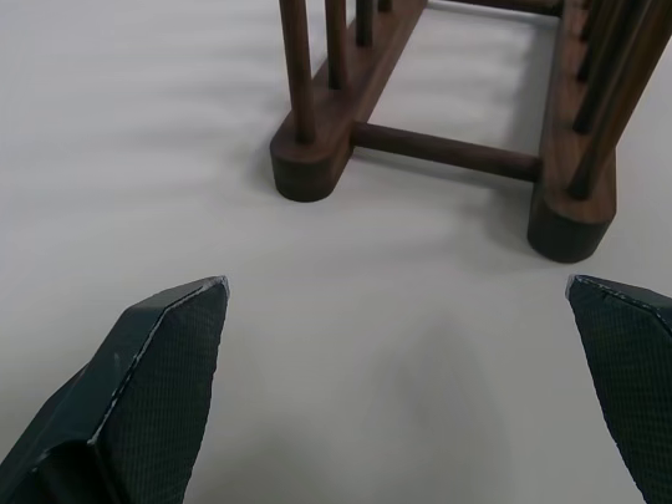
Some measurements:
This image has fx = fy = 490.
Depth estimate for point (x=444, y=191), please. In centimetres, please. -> 17.2 centimetres.
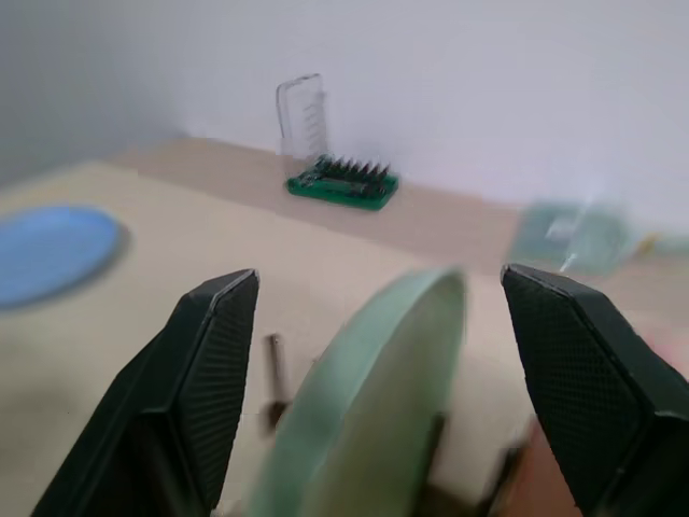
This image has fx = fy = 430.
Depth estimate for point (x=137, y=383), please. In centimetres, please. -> 6.0 centimetres.
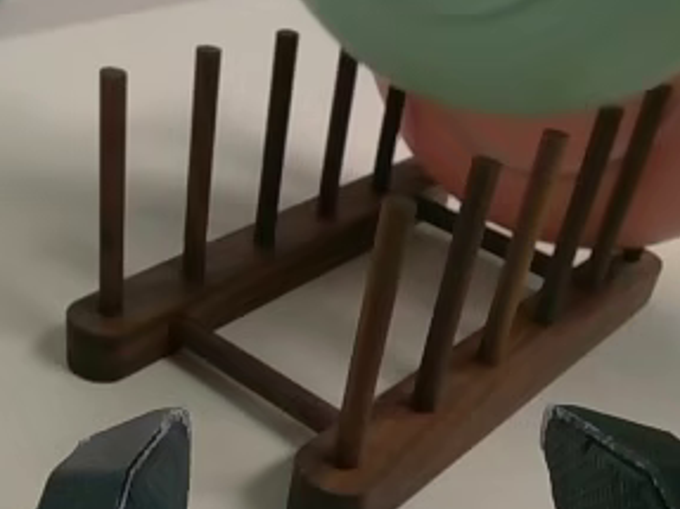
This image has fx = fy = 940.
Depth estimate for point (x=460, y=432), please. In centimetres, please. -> 26.8 centimetres.
